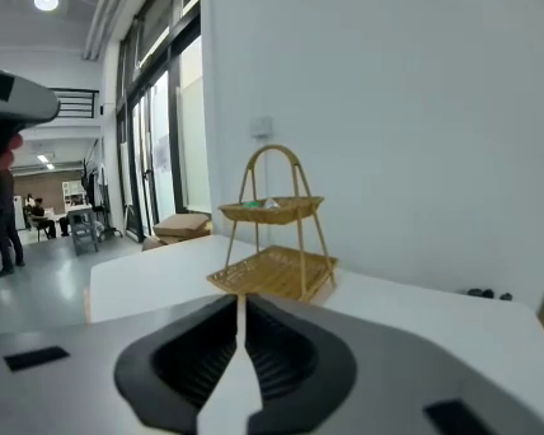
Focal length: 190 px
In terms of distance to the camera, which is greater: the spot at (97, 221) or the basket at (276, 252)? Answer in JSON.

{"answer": "spot at (97, 221)"}

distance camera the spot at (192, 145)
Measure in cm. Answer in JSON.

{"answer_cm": 165.8}

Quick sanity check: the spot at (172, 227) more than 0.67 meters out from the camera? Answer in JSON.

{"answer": true}

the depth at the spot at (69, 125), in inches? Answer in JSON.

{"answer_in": 105.4}

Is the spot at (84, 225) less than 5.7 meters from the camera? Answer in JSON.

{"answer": true}

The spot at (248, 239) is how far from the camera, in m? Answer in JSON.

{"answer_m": 0.938}

